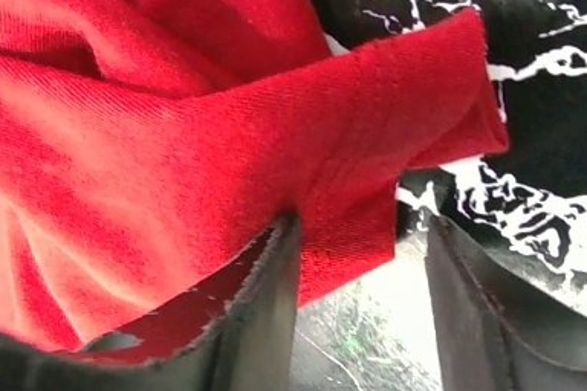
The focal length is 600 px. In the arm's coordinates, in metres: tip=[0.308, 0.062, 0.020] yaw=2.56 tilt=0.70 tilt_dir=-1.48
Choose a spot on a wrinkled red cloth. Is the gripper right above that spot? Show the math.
Wrinkled red cloth: at (109, 86)
Going straight down, the gripper lands at: (361, 230)
Gap right in the image ≈ -0.039 m
Gap up in the image ≈ 0.040 m
Image right, in the arm's axes = (cos(yaw), sin(yaw)) = (cos(2.56), sin(2.56)) = (-0.836, 0.549)
Image up, in the arm's axes = (-sin(yaw), cos(yaw)) = (-0.549, -0.836)
Move = gap right * image right + gap up * image up = -0.039 * (-0.836, 0.549) + 0.040 * (-0.549, -0.836) = (0.011, -0.055) m
Goal = tip + move = (0.308, 0.062) + (0.011, -0.055) = (0.319, 0.007) m
Length of the move = sqrt(0.011^2 + (-0.055)^2) = 0.056 m
Lined up (within 0.02 m)? 0.056 >= 0.02, so no
